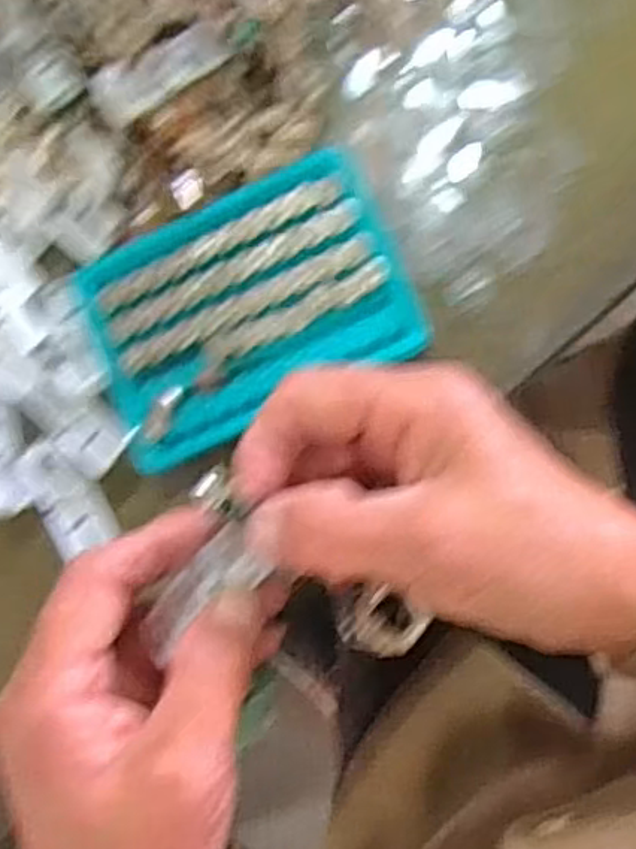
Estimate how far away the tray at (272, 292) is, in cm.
36.4
